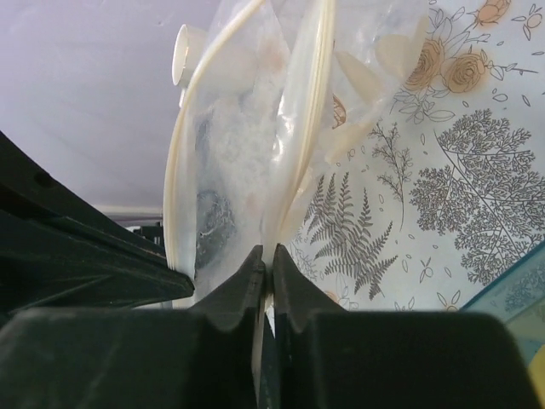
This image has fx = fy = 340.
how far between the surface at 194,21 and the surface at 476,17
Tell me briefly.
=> ~0.478 metres
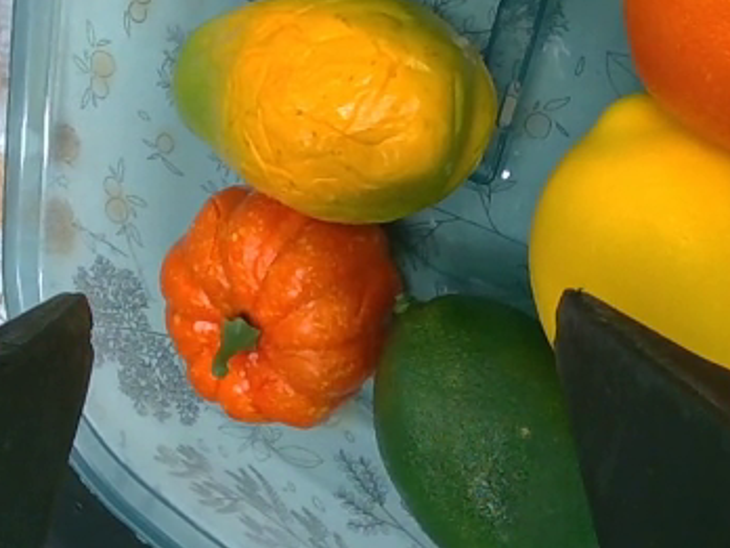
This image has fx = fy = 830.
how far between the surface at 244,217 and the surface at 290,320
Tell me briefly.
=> ~0.034 metres
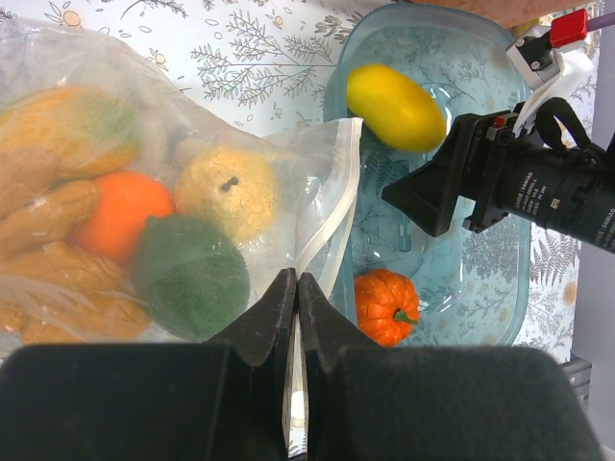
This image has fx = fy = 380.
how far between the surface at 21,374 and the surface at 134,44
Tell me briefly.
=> ~0.325 metres
